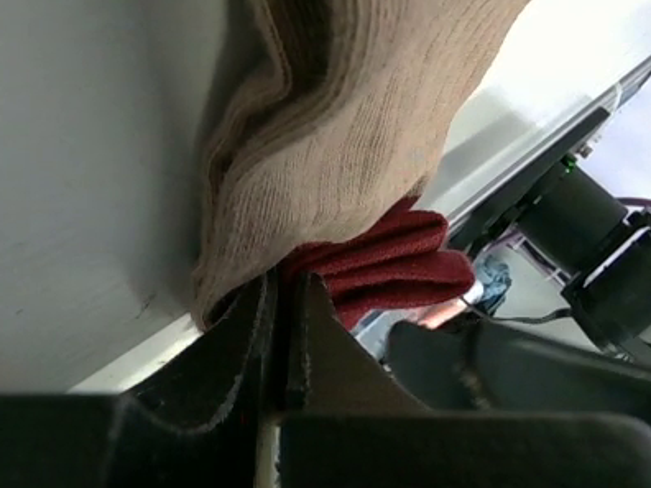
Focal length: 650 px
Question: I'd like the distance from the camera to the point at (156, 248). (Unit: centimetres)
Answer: Around 10.7 cm.

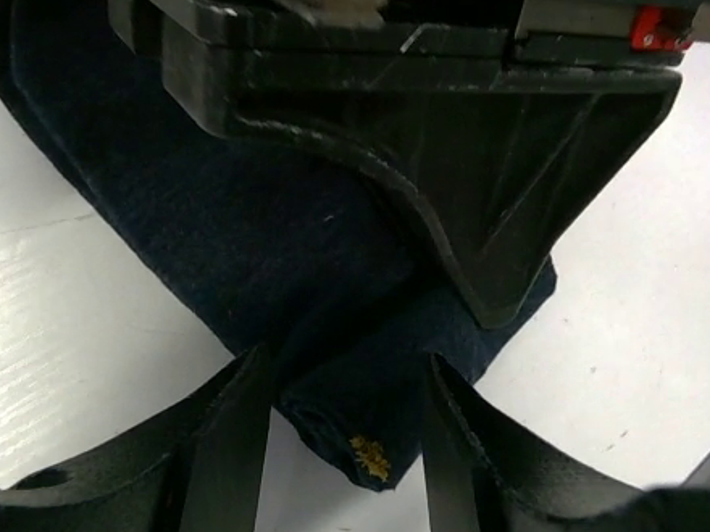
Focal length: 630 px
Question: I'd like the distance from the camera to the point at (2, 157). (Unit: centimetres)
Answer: Around 15.9 cm.

